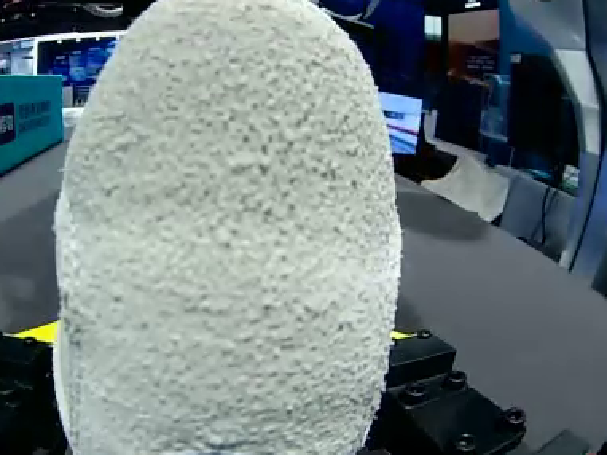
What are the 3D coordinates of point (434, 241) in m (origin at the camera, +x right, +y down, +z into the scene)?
(0.126, 0.015, 0.306)

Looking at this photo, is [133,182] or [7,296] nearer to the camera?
[133,182]

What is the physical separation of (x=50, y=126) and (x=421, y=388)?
0.67 m

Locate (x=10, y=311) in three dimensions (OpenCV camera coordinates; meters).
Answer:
(-0.153, 0.051, 0.127)

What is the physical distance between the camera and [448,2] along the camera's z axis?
4.01 meters

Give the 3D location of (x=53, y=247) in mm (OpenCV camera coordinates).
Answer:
(-178, 19, 195)

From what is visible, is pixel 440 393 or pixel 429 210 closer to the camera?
pixel 440 393

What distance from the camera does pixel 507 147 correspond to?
1.99 m

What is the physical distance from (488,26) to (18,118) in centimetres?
507.7

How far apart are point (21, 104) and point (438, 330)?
22.32 inches

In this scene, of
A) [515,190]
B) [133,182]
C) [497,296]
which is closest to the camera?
[133,182]

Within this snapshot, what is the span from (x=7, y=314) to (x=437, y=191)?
2.02m

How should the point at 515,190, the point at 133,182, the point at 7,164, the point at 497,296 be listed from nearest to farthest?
the point at 133,182, the point at 497,296, the point at 7,164, the point at 515,190

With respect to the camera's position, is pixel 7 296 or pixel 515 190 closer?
pixel 7 296

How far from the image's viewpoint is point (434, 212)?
0.39 meters

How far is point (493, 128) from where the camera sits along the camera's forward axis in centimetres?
210.4

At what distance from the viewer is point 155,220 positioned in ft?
0.15

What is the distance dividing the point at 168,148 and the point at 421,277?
22.8cm

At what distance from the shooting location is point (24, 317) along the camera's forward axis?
0.13m

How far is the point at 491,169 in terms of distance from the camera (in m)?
1.79

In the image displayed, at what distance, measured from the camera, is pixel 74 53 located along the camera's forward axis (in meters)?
3.80

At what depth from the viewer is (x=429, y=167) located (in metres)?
3.54

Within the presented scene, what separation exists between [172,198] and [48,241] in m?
0.23
